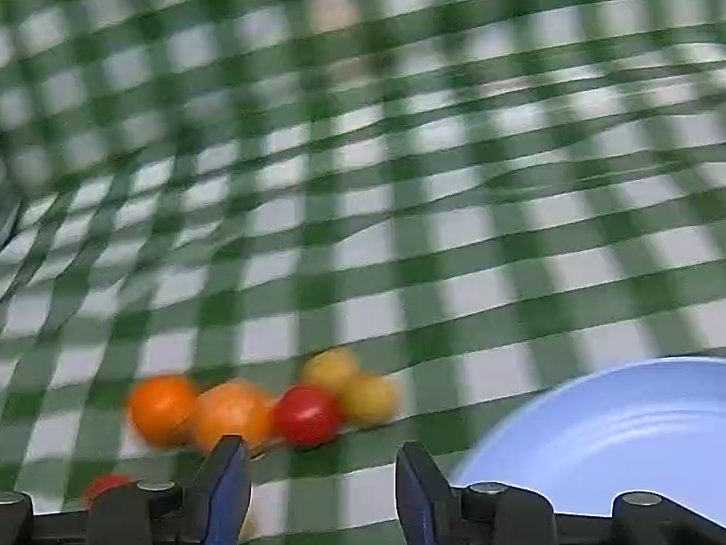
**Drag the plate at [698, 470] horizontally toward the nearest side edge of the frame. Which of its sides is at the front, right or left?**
right

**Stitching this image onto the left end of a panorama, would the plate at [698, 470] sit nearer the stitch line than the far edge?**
yes

